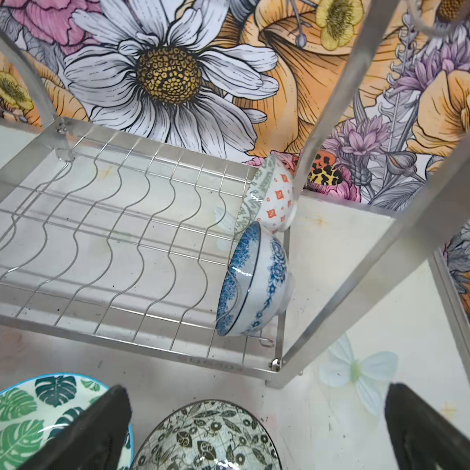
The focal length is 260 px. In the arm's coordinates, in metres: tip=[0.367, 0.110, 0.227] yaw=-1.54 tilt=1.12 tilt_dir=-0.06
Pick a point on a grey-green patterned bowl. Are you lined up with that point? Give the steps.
Grey-green patterned bowl: pixel (211, 434)
Where the gripper would land if it went straight down: (217, 435)
Gap right in the picture ≈ -0.005 m
Gap up in the picture ≈ 0.001 m
Picture right, in the arm's axes = (cos(yaw), sin(yaw)) = (cos(-1.54), sin(-1.54)) = (0.031, -1.000)
Picture up, in the arm's axes = (-sin(yaw), cos(yaw)) = (1.000, 0.031)
Move = gap right × picture right + gap up × picture up = -0.005 × (0.031, -1.000) + 0.001 × (1.000, 0.031) = (0.001, 0.005) m
New position = tip + move = (0.367, 0.110) + (0.001, 0.005) = (0.368, 0.115) m
Length of the move = √(0.001² + 0.005²) = 0.005 m
Lined up (within 0.02 m)? 0.005 < 0.02, so yes
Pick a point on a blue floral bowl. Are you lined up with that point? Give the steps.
Blue floral bowl: pixel (255, 291)
Where the gripper would land if it went straight down: (217, 435)
Gap right in the picture ≈ 0.018 m
Gap up in the picture ≈ 0.092 m
Picture right, in the arm's axes = (cos(yaw), sin(yaw)) = (cos(-1.54), sin(-1.54)) = (0.031, -1.000)
Picture up, in the arm's axes = (-sin(yaw), cos(yaw)) = (1.000, 0.031)
Move = gap right × picture right + gap up × picture up = 0.018 × (0.031, -1.000) + 0.092 × (1.000, 0.031) = (0.093, -0.015) m
New position = tip + move = (0.367, 0.110) + (0.093, -0.015) = (0.460, 0.095) m
Length of the move = √(0.093² + (-0.015)²) = 0.094 m
Lined up (within 0.02 m)? 0.094 ≥ 0.02, so no
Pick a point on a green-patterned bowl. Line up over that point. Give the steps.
Green-patterned bowl: pixel (10, 426)
Where the gripper would land if it went straight down: (217, 435)
Gap right in the picture ≈ -0.163 m
Gap up in the picture ≈ 0.004 m
Picture right, in the arm's axes = (cos(yaw), sin(yaw)) = (cos(-1.54), sin(-1.54)) = (0.031, -1.000)
Picture up, in the arm's axes = (-sin(yaw), cos(yaw)) = (1.000, 0.031)
Move = gap right × picture right + gap up × picture up = -0.163 × (0.031, -1.000) + 0.004 × (1.000, 0.031) = (-0.001, 0.163) m
New position = tip + move = (0.367, 0.110) + (-0.001, 0.163) = (0.366, 0.273) m
Length of the move = √((-0.001)² + 0.163²) = 0.163 m
Lined up before the move (within 0.02 m)? 0.163 ≥ 0.02, so no
